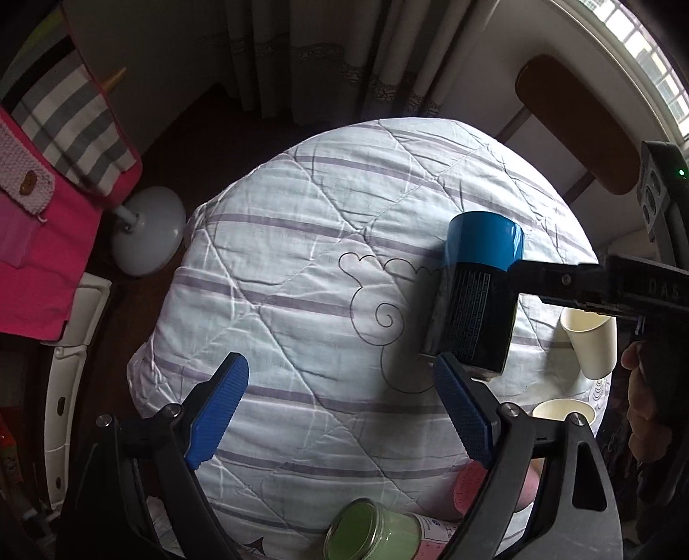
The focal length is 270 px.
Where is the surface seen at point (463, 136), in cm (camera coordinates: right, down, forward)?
(14.5, -17.2, 25.0)

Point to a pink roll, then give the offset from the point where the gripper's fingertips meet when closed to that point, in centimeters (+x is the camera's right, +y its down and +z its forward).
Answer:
[474,487], offset (12.7, 15.5, 3.8)

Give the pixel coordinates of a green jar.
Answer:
[375,534]

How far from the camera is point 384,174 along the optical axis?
0.224 meters

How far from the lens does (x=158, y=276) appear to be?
85.5cm

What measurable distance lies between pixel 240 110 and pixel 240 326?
4.104 feet

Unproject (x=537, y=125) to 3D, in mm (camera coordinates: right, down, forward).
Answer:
(526, -422, 459)

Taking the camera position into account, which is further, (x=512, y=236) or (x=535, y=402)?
(x=535, y=402)

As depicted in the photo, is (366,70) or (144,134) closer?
(366,70)

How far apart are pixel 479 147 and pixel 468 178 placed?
0.205 feet

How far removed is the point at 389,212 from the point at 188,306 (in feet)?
0.598

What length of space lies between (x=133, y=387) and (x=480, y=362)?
315mm

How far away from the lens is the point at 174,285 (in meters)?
0.191

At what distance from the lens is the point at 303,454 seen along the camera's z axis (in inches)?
6.79

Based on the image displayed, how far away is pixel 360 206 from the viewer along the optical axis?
0.704 ft

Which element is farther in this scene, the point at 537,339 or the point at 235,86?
the point at 235,86

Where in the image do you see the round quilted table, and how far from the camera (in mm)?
[302,276], 198 mm

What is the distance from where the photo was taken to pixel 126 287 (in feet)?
2.712

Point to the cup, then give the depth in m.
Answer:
(478, 297), 0.154 m

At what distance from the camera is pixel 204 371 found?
0.175 metres

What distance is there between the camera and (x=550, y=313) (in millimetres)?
221
